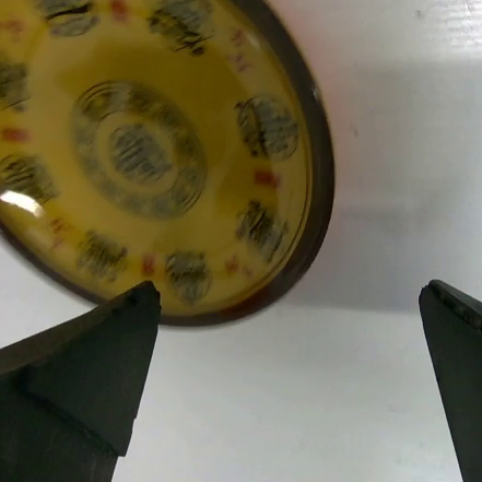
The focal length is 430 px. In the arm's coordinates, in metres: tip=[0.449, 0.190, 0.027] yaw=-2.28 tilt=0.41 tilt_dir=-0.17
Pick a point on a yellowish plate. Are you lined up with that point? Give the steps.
Yellowish plate: pixel (133, 116)
Going straight down, the gripper lands at: (294, 274)
Error right in the picture ~ -0.060 m
Error up in the picture ~ 0.053 m
Picture right, in the arm's axes = (cos(yaw), sin(yaw)) = (cos(-2.28), sin(-2.28)) = (-0.651, -0.759)
Picture up, in the arm's axes = (-sin(yaw), cos(yaw)) = (0.759, -0.651)
Move = error right * picture right + error up * picture up = -0.060 * (-0.651, -0.759) + 0.053 * (0.759, -0.651) = (0.079, 0.011) m
Target = tip + move = (0.449, 0.190) + (0.079, 0.011) = (0.528, 0.201) m
Distance to move = sqrt(0.079**2 + 0.011**2) = 0.080 m
Lined up (within 0.02 m)? 0.080 >= 0.02, so no
